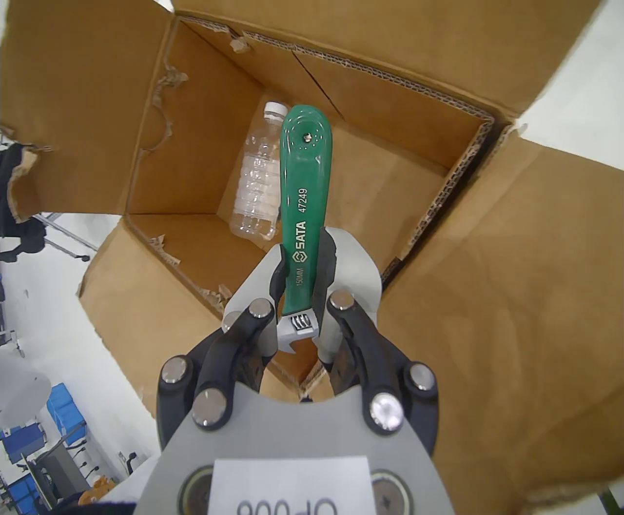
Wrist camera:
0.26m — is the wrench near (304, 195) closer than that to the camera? Yes
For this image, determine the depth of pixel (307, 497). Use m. Looks like 0.05m.
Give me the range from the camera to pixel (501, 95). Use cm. 10cm or so.
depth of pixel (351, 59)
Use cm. Approximately 14cm.
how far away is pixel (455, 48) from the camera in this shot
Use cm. 10cm.
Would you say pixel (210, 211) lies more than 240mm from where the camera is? Yes
